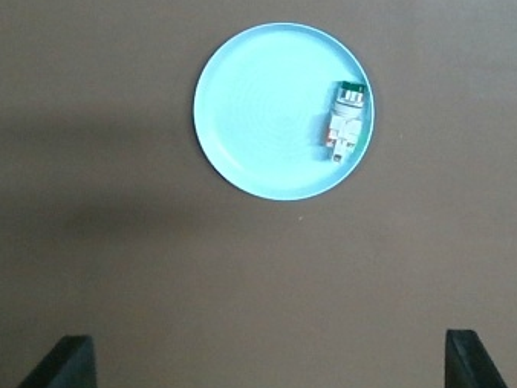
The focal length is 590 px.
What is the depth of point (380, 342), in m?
0.672
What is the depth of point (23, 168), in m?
0.647
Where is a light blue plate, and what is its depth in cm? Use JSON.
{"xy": [266, 86], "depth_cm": 61.8}
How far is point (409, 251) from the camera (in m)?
0.650
